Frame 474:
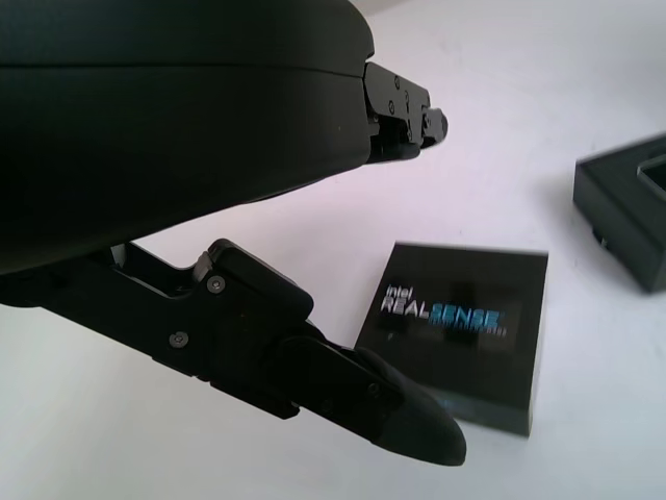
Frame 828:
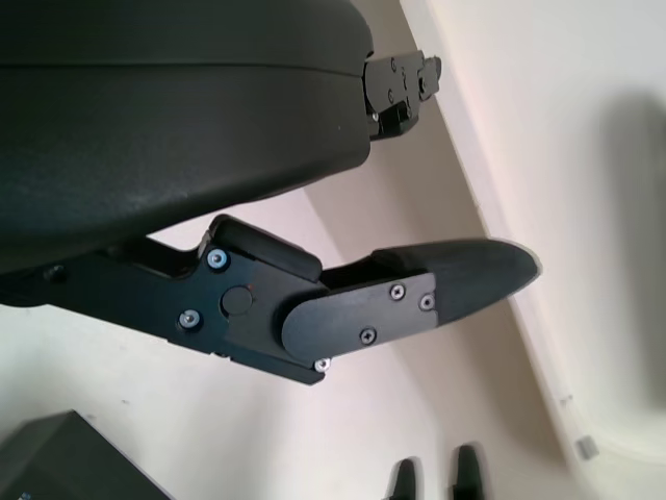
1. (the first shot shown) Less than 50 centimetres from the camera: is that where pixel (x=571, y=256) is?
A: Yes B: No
A: Yes
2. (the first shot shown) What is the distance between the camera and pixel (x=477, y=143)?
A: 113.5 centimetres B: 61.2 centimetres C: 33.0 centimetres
C: 33.0 centimetres
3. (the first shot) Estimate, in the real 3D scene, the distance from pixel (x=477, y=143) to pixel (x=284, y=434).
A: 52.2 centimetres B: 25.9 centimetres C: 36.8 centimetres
B: 25.9 centimetres
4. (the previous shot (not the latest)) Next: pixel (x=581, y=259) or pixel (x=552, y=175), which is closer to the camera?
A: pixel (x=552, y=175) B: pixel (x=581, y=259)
B: pixel (x=581, y=259)
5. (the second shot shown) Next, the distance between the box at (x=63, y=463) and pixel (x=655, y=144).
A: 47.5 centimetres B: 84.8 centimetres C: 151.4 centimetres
A: 47.5 centimetres
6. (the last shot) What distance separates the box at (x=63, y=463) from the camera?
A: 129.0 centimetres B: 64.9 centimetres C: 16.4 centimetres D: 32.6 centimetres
C: 16.4 centimetres
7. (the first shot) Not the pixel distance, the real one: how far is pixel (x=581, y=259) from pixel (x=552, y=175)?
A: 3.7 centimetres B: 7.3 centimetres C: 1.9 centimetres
B: 7.3 centimetres
